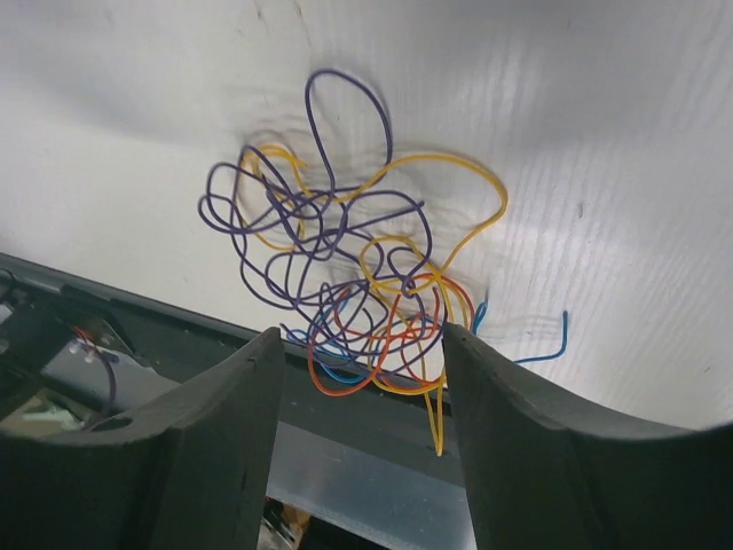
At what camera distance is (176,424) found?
72 millimetres

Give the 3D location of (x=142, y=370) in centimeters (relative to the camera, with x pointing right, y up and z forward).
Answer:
(-27.2, -11.3, 53.8)

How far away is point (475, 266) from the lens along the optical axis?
0.216 meters

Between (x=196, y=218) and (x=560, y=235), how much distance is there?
206mm

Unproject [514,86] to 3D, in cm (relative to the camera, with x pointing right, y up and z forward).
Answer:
(5.0, 6.4, 14.9)

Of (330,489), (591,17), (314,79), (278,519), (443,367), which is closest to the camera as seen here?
(591,17)

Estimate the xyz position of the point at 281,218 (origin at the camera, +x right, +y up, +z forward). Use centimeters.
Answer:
(-4.6, 3.2, 24.2)

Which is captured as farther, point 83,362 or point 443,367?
point 83,362

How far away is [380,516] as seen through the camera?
605mm

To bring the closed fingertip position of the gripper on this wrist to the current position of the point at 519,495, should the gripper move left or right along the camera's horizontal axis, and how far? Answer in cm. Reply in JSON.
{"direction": "right", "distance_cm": 2.8}

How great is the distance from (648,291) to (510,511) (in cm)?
14.6

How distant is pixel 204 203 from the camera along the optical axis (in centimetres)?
26.0

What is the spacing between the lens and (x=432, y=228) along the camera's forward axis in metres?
0.208

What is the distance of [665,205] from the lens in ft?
0.520

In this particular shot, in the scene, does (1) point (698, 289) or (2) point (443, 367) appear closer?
(1) point (698, 289)

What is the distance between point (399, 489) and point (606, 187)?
0.431 meters

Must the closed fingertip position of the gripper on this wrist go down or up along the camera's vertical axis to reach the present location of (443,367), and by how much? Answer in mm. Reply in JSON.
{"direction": "down", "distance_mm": 40}

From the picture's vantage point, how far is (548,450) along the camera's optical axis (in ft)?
0.213

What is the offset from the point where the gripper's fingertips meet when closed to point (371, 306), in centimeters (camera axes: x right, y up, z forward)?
(0.5, 0.0, 12.3)

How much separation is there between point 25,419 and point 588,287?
41.12 inches

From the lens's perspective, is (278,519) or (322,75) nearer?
(322,75)

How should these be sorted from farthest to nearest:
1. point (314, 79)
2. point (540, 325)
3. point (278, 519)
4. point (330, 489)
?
point (278, 519) > point (330, 489) > point (540, 325) > point (314, 79)

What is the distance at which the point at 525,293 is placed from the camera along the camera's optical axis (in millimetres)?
217

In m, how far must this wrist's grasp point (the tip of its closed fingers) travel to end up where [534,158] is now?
0.090

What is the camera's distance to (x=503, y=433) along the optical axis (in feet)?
0.281

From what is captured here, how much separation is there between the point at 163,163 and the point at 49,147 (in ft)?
0.302

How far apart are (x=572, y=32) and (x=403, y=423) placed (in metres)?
0.307
